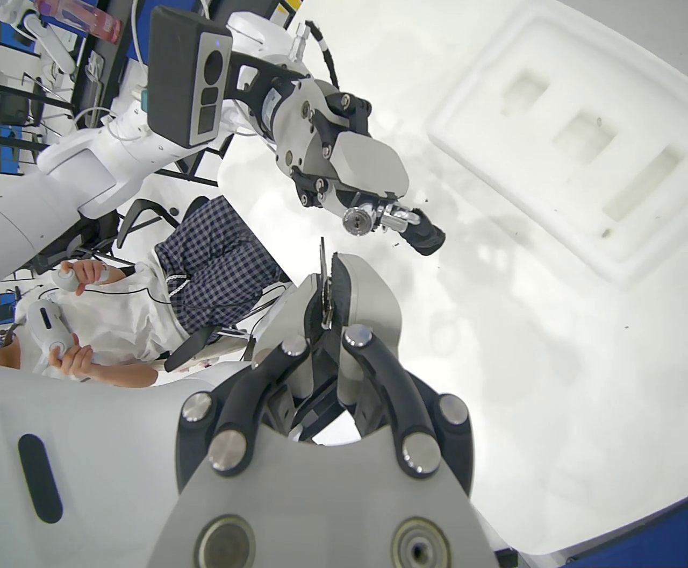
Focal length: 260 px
<question>Compare the surface at (78, 309) with the keyhole at (356, 220): which one is closer to the camera? Answer in JSON.</question>
<answer>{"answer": "keyhole at (356, 220)"}</answer>
<question>Please report the distance between the lens and the surface at (492, 227). Use cm. Answer in JSON.</question>
<answer>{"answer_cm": 36.5}</answer>
<question>Need to know the nearer one: the surface at (285, 70) or the surface at (466, 377). Answer in JSON.</question>
<answer>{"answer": "surface at (285, 70)"}</answer>
